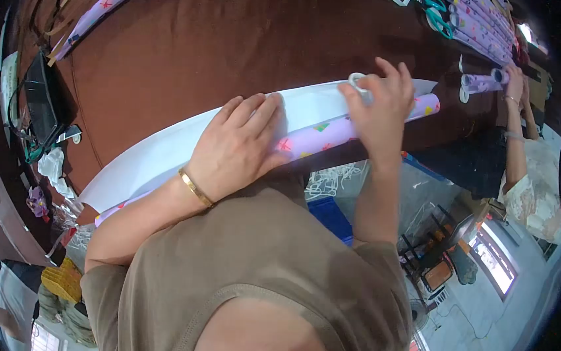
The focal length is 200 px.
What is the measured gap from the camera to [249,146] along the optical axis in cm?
21.6

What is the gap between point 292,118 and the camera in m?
0.278

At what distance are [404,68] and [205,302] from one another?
0.373 m

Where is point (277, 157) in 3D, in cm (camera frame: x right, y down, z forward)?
(-0.4, -2.3, 25.9)

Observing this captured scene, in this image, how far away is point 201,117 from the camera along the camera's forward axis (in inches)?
9.63

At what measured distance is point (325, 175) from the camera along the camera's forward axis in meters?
1.294

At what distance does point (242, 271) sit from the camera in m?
0.162

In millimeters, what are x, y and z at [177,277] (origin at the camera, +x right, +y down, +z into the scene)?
(-93, 95, 151)

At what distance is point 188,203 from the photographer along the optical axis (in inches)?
8.11

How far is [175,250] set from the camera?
0.552ft

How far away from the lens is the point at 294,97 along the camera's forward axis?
26.1 centimetres

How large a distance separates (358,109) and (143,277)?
1.023 feet

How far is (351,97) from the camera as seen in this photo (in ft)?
0.783

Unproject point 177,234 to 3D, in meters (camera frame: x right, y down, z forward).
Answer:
(-0.107, 0.061, 0.184)
